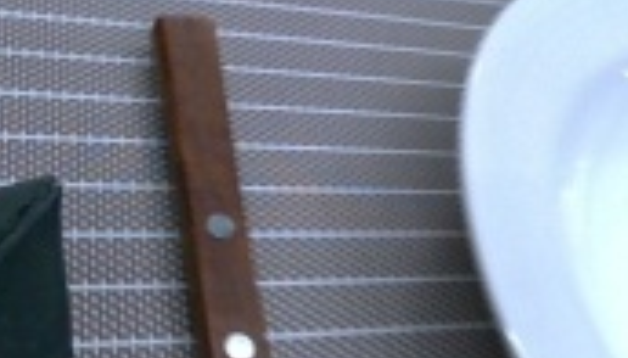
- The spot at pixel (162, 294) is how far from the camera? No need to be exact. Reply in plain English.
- Looks like 172 mm.
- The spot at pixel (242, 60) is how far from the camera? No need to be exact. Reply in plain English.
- Looks like 217 mm.
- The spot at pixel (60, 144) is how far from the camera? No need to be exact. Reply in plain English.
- Looks like 184 mm.
